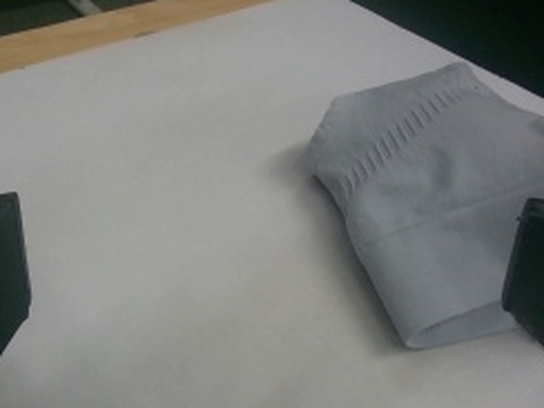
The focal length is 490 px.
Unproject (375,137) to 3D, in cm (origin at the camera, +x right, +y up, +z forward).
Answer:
(6.6, 4.3, 32.0)

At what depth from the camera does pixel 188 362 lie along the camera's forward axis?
24.4cm

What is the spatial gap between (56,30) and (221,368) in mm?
414

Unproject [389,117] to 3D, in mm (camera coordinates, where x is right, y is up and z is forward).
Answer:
(75, 57, 325)

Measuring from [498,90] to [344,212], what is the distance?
0.964 feet

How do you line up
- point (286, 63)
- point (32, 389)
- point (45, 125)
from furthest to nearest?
point (286, 63) → point (45, 125) → point (32, 389)

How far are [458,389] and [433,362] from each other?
17 mm

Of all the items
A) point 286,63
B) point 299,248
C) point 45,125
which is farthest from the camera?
point 286,63

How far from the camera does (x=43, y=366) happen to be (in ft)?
0.742

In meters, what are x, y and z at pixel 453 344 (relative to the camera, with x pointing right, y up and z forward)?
(0.101, -0.079, 0.285)

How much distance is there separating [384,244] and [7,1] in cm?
195.7

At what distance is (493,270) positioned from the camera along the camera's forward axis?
0.895 ft

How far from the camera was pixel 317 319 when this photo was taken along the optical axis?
10.95 inches

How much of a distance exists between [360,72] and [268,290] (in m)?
0.286

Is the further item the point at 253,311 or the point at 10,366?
the point at 253,311

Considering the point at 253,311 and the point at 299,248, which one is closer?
the point at 253,311

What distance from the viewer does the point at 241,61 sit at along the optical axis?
0.466m

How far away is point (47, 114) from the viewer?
35.7cm

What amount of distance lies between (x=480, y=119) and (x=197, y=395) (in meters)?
0.229

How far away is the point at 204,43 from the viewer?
0.477m

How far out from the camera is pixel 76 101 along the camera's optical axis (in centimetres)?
37.5

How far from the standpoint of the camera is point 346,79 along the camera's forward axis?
475mm

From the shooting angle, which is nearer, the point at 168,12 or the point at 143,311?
the point at 143,311
